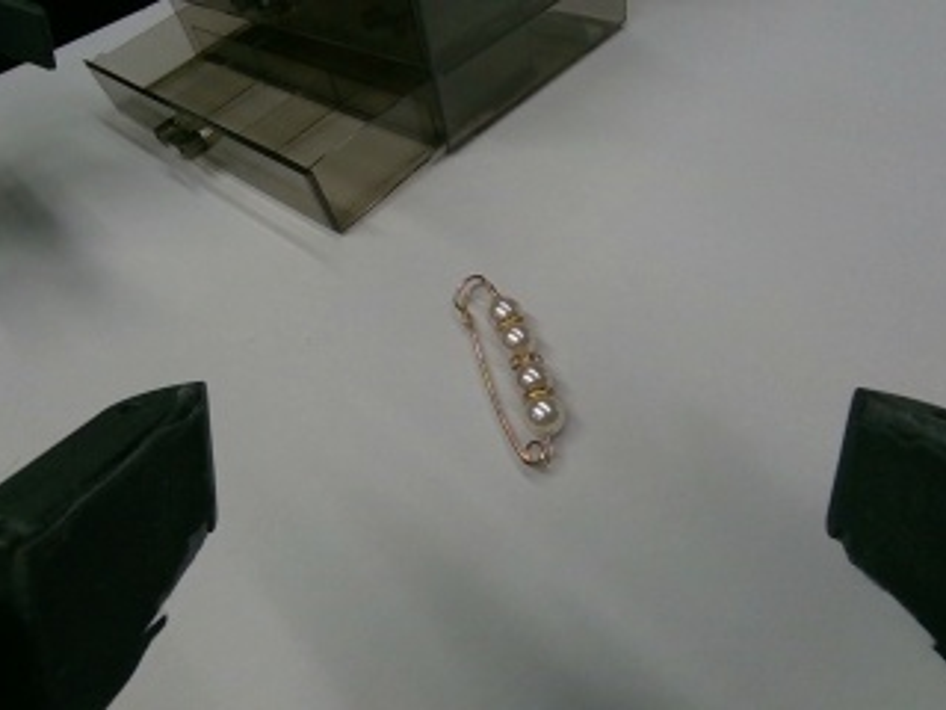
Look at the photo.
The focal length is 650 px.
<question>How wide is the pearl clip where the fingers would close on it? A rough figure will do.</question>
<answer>2 cm wide.</answer>
